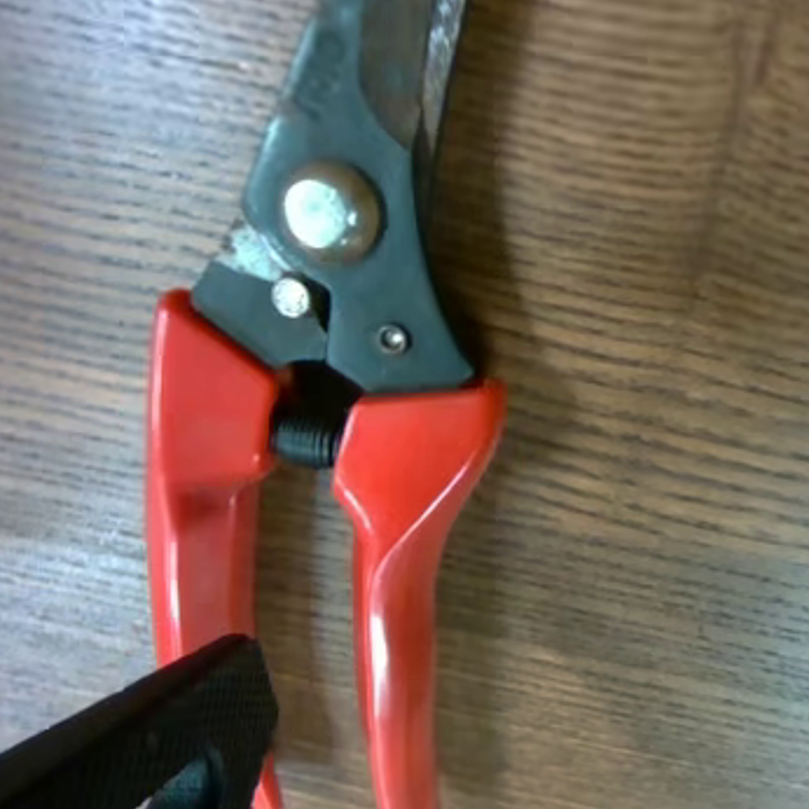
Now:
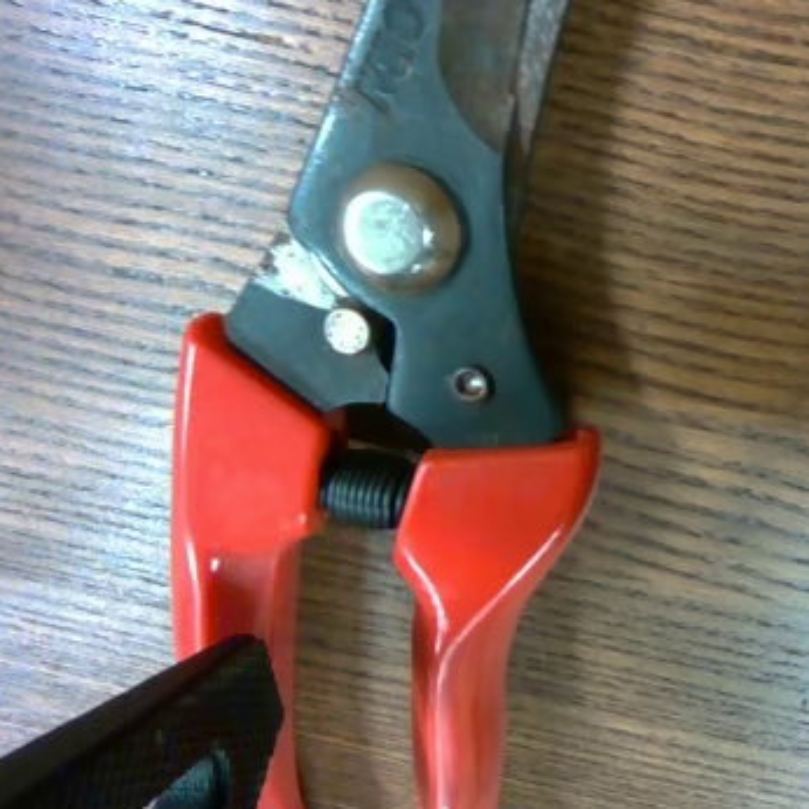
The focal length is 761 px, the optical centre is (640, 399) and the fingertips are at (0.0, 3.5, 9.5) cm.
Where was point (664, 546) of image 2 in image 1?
[569, 488]
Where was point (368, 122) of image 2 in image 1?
[304, 127]
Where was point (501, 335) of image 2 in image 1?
[416, 297]
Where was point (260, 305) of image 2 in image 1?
[220, 279]
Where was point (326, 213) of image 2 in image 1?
[272, 200]
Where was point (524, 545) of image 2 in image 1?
[441, 475]
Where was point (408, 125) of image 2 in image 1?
[336, 129]
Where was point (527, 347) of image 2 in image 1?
[438, 307]
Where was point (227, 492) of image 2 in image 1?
[193, 439]
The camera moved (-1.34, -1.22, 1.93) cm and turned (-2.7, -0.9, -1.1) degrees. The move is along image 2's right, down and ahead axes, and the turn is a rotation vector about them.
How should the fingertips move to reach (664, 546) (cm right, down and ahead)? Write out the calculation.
Match in image 1: (569, 488)
Lens distortion: small
With the camera's turn undone = (569, 488) rotated by (2.7, 0.9, 1.1) degrees = (580, 450)
Parallax in y = 450 − 546 = -96 px
Pixels from centre = 450 − 399 = 51 px
Depth = (focal length × move down − pixels from centre × move ahead) / parallax = (761 × (-1.22) − 51 × 1.93) / (-96) = (-928.42 − 98.43) / (-96) = -1026.85 / (-96) = 10.7 cm
Right of the camera = (x − centre x) × depth / focal length = (664 − 640) × 10.7 / 761 = 0.3 cm
Down from the camera = (y − centre y) × depth / focal length = (546 − 399) × 10.7 / 761 = 2.1 cm
From the fingertips = (right, down, depth) − fingertips = (0.3, 2.1, 10.7) − (0.0, 3.5, 9.5) = (0.3, -1.4, 1.2) cm
If I closed now, would that point be between the fingertips? no
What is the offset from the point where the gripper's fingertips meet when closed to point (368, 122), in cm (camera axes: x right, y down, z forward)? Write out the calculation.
Match in image 1: (304, 127)
Lens distortion: small
With the camera's turn undone = (304, 127) rotated by (2.7, 0.9, 1.1) degrees = (318, 81)
Parallax in x = 318 − 368 = -50 px
Pixels from centre = 318 − 640 = -322 px
Depth = (focal length × move right − pixels from centre × move ahead) / parallax = (761 × (-1.34) − (-322) × 1.93) / (-50) = (-1019.74 − (-621.46)) / (-50) = -398.28 / (-50) = 8.0 cm
Right of the camera = (x − centre x) × depth / focal length = (368 − 640) × 8.0 / 761 = -2.9 cm
Down from the camera = (y − centre y) × depth / focal length = (122 − 399) × 8.0 / 761 = -2.9 cm
From the fingertips = (right, down, depth) − fingertips = (-2.9, -2.9, 8.0) − (0.0, 3.5, 9.5) = (-2.9, -6.4, -1.5) cm
If I closed now, would that point be between the fingertips? no
